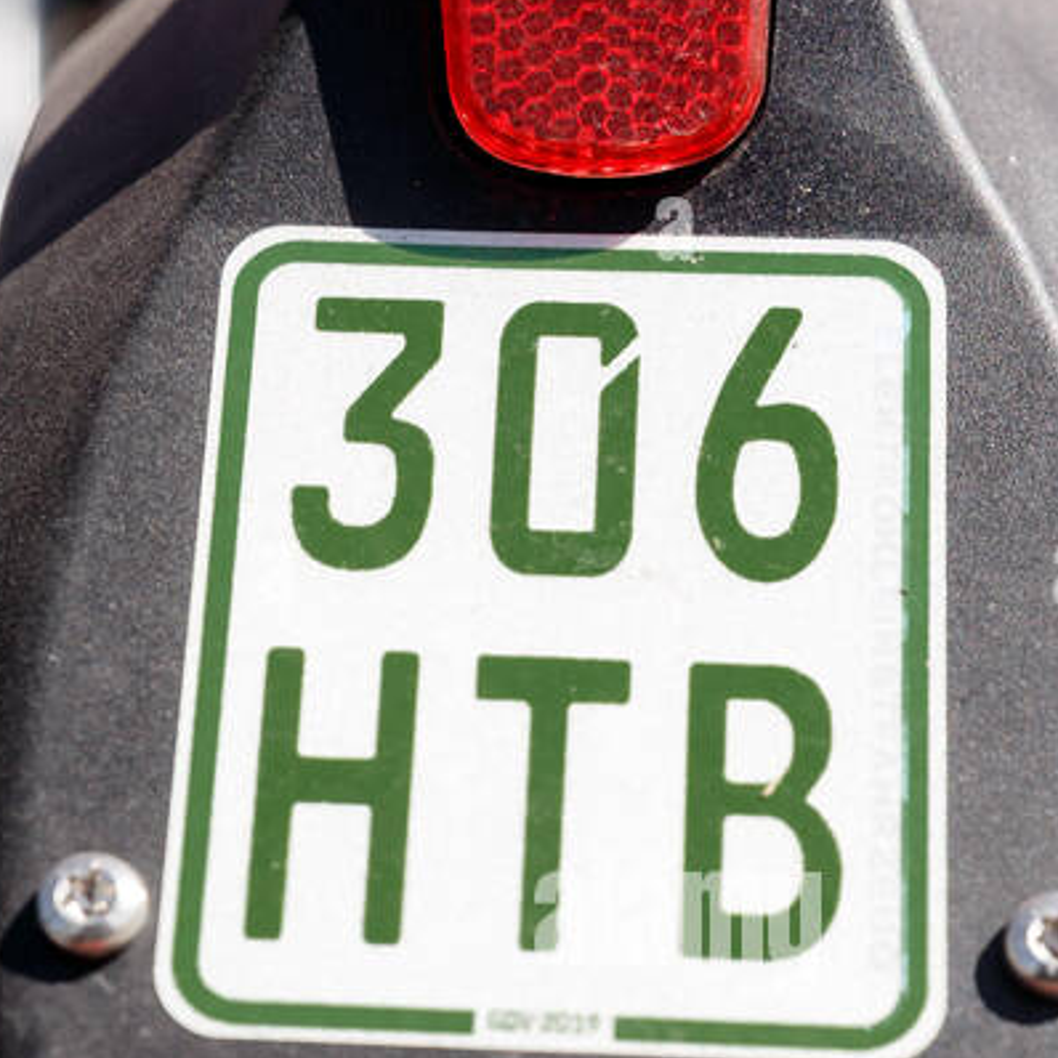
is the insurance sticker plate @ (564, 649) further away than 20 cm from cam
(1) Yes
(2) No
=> 1
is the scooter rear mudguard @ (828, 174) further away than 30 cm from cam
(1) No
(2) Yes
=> 2
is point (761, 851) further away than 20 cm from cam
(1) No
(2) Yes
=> 2
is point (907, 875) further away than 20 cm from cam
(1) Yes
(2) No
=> 1
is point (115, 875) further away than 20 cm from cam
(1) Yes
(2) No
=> 1
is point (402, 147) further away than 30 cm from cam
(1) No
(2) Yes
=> 2
